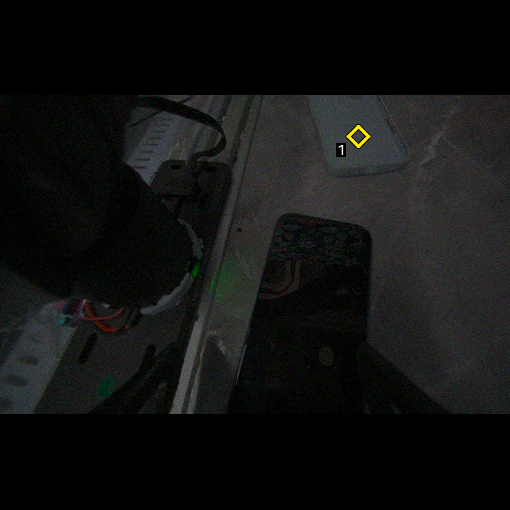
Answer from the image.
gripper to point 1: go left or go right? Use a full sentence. With respect to the fingers, point 1 is located on the right.
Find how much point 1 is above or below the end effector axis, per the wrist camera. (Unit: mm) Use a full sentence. Viewed through the wrist-mounted camera, point 1 is displaced vertically from the gripper's boresight by 102 mm up.
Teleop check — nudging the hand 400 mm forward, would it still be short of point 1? no
